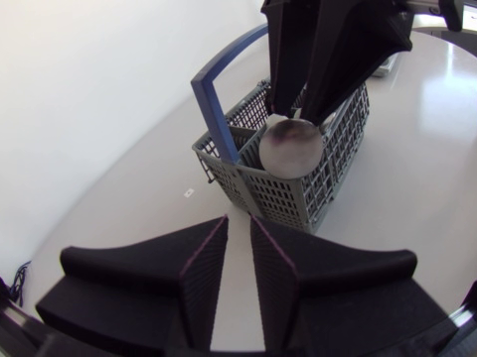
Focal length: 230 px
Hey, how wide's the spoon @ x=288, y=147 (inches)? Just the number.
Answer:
1.6
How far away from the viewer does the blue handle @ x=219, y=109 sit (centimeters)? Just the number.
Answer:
18.8
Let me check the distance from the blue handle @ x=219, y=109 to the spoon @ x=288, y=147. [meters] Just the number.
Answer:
0.083
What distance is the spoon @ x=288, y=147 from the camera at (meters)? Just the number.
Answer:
0.130
